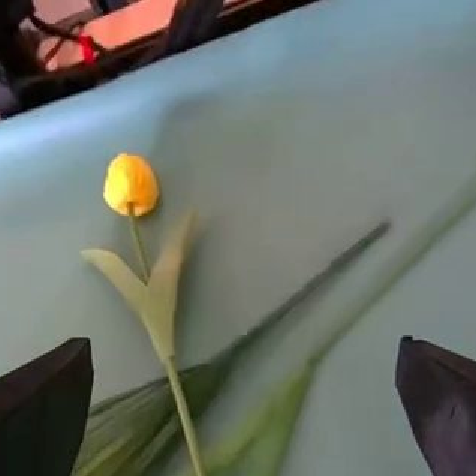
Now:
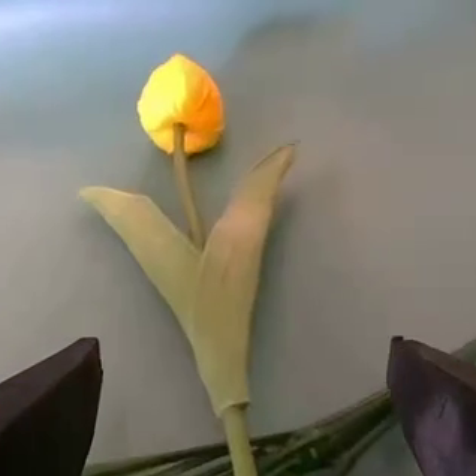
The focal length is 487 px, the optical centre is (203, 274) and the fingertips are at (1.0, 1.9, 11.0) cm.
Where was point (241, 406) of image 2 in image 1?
[178, 358]
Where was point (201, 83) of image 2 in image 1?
[137, 174]
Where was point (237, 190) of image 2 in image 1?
[163, 244]
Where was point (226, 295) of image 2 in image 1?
[162, 306]
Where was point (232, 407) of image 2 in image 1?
[173, 359]
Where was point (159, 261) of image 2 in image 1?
[128, 288]
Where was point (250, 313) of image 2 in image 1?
[174, 314]
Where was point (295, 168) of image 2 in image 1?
[199, 219]
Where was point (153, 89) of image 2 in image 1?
[110, 183]
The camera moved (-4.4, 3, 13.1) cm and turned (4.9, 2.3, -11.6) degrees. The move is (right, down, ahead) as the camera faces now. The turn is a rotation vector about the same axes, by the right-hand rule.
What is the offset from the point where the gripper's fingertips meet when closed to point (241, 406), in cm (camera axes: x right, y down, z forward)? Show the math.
Match in image 1: (178, 358)
Lens distortion: small
Corrected for the turn = (178, 358) rotated by (-4.9, -2.3, 11.6) degrees = (137, 393)
Disparity in x = 137 - 241 = -104 px
Pixels from centre = 137 - 203 = -66 px
Depth = (focal length · move right - pixels from centre · move ahead) / disparity = (487 · (-4.4) - (-66) · 13.1) / (-104) = (-2142.8 - (-864.6)) / (-104) = -1278.2 / (-104) = 12.3 cm
Right of the camera = (x - centre x) · depth / focal length = (241 - 203) · 12.3 / 487 = 1.0 cm
Down from the camera = (y - centre y) · depth / focal length = (406 - 274) · 12.3 / 487 = 3.3 cm
Offset = (right, down, depth) - fingertips = (1.0, 3.3, 12.3) - (1.0, 1.9, 11.0) = (0.0, 1.4, 1.3) cm
Between the fingers? no
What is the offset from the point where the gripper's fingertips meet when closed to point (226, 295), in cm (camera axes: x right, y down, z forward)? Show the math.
Match in image 1: (162, 306)
Lens distortion: small
Corrected for the turn = (162, 306) rotated by (-4.9, -2.3, 11.6) degrees = (132, 337)
Disparity in x = 132 - 226 = -94 px
Pixels from centre = 132 - 203 = -71 px
Depth = (focal length · move right - pixels from centre · move ahead) / disparity = (487 · (-4.4) - (-71) · 13.1) / (-94) = (-2142.8 - (-930.1)) / (-94) = -1212.7 / (-94) = 12.9 cm
Right of the camera = (x - centre x) · depth / focal length = (226 - 203) · 12.9 / 487 = 0.6 cm
Down from the camera = (y - centre y) · depth / focal length = (295 - 274) · 12.9 / 487 = 0.6 cm
Offset = (right, down, depth) - fingertips = (0.6, 0.6, 12.9) - (1.0, 1.9, 11.0) = (-0.4, -1.3, 1.9) cm
Between the fingers? no
